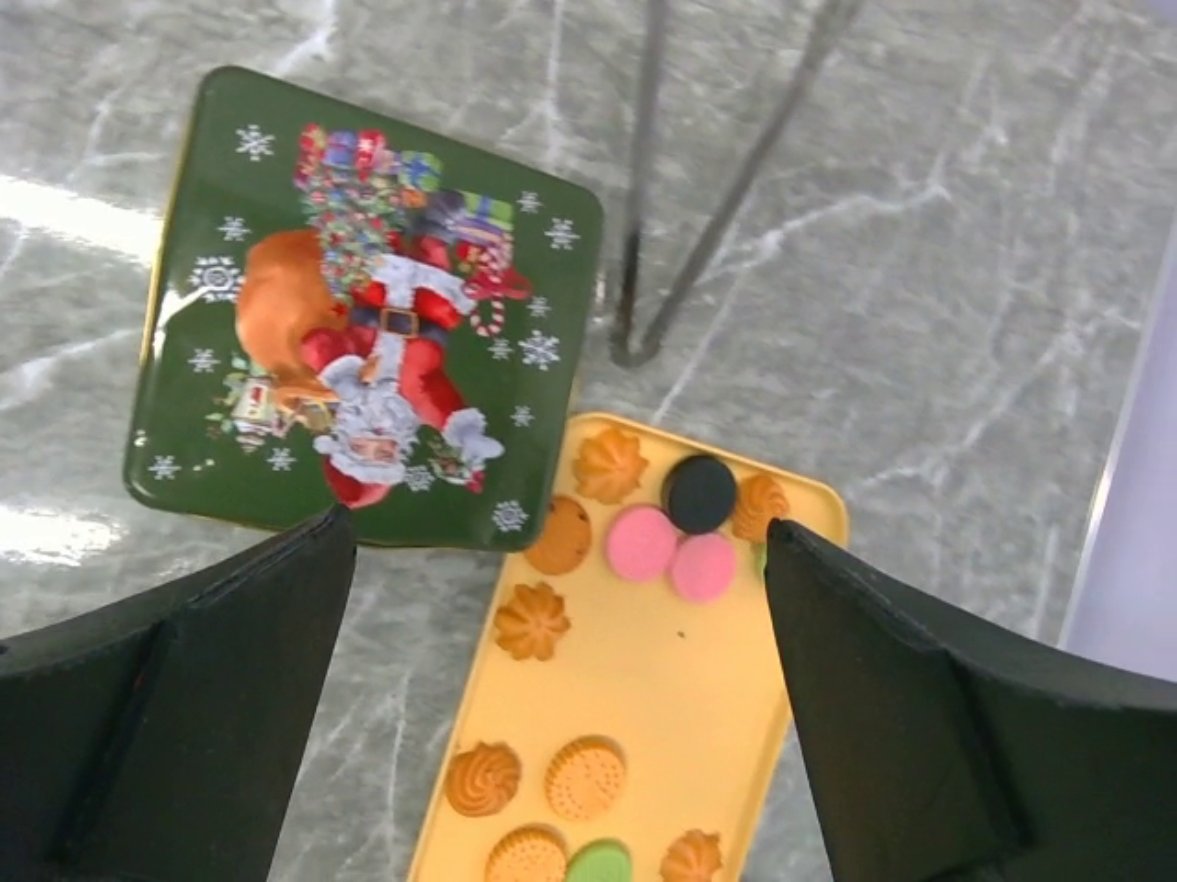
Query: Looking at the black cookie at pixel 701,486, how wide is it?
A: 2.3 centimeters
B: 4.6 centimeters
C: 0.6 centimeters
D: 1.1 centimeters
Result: B
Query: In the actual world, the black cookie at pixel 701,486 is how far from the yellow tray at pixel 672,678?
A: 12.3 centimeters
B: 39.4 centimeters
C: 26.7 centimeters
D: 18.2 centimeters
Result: A
